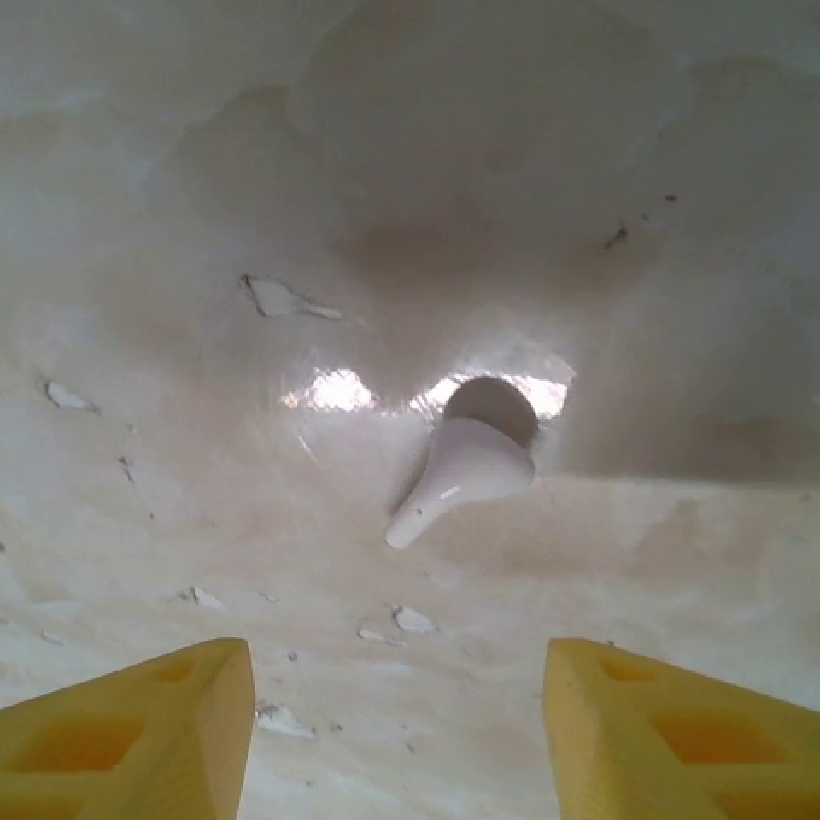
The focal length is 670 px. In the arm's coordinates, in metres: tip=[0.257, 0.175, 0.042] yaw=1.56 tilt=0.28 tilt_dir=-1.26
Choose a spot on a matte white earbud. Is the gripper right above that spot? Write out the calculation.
Matte white earbud: at (475, 465)
Going straight down, the gripper lands at: (448, 516)
Gap right in the picture ≈ 0.005 m
Gap up in the picture ≈ 0.017 m
Picture right, in the arm's axes = (cos(yaw), sin(yaw)) = (cos(1.56), sin(1.56)) = (0.011, 1.000)
Picture up, in the arm's axes = (-sin(yaw), cos(yaw)) = (-1.000, 0.011)
Move = gap right × picture right + gap up × picture up = 0.005 × (0.011, 1.000) + 0.017 × (-1.000, 0.011) = (-0.017, 0.005) m
Target = tip + move = (0.257, 0.175) + (-0.017, 0.005) = (0.240, 0.180) m
Distance to move = √((-0.017)² + 0.005²) = 0.018 m
Lined up (within 0.02 m)? 0.018 < 0.02, so yes
